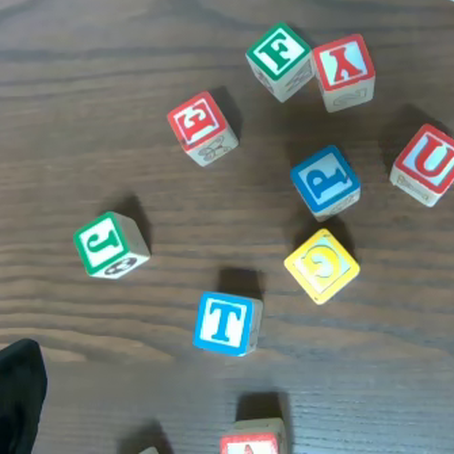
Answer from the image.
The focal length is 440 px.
[request] To blur out the yellow cube @ x=323, y=266 for privacy, which half of the image can stay sharp, right or left?
[reply] left
[request] If a detector's box for the yellow cube @ x=323, y=266 landed squarely on the pale block @ x=109, y=241, is the box displaced to the left or right of where it belongs?
[reply] left
